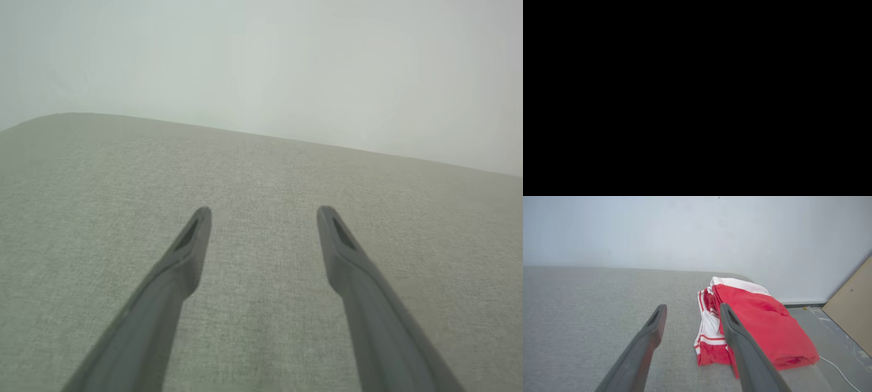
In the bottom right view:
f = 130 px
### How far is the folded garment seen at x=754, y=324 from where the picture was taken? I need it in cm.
approx. 20.1 cm

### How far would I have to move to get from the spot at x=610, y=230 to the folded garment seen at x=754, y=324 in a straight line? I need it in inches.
approx. 20.5 in

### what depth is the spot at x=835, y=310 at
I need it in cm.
approx. 78.9 cm

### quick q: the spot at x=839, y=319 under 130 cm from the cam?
yes

